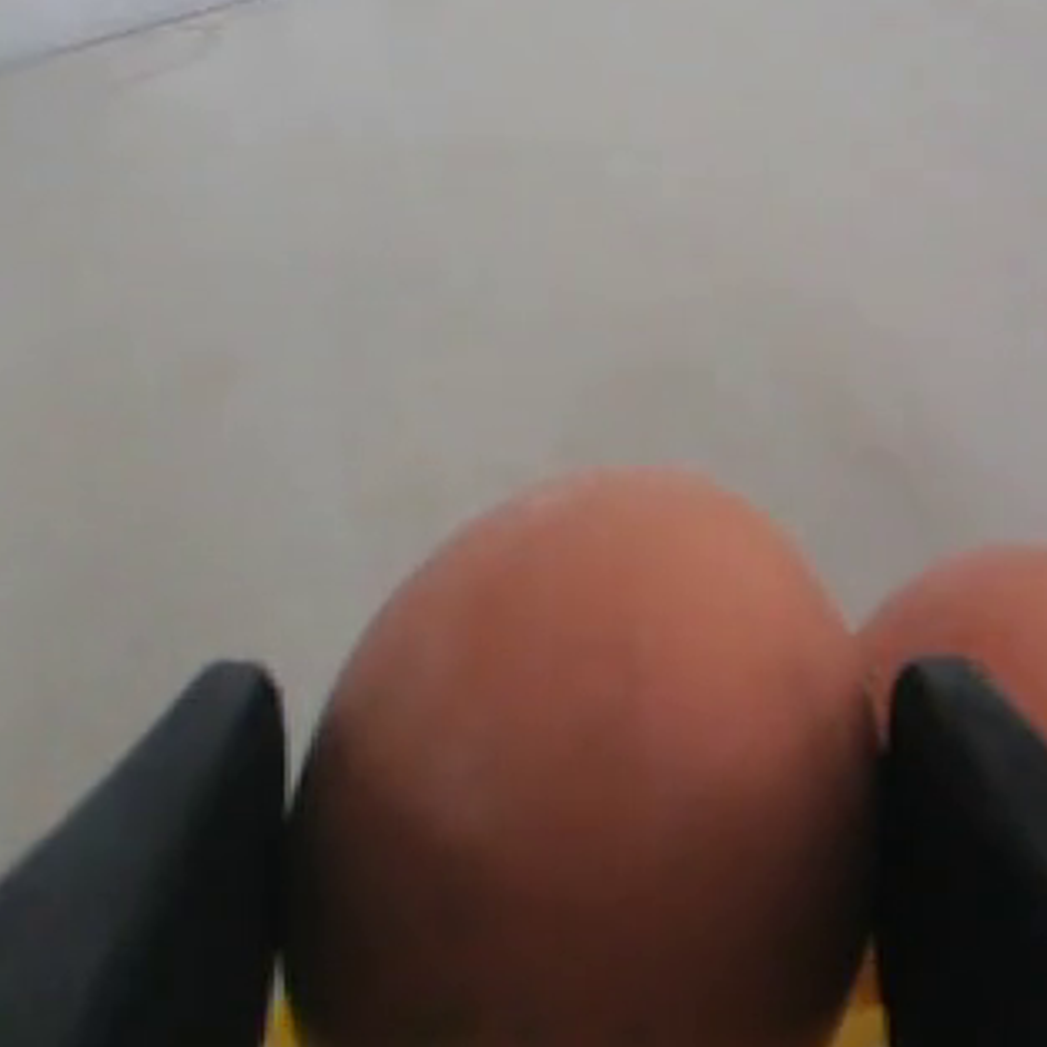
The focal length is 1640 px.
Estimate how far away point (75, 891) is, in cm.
8.6
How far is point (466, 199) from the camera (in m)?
0.439
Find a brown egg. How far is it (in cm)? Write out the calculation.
Position in the image: (583, 821)
Edges: (292, 842), (871, 842)
Span in pixels = 871 - 292 = 579 px
Actual span ≈ 3.9 cm
Distance from the camera = focal length · actual span / span in pixels = 1640 · 3.9 / 579 = 11.0 cm
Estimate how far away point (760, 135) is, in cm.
43.5
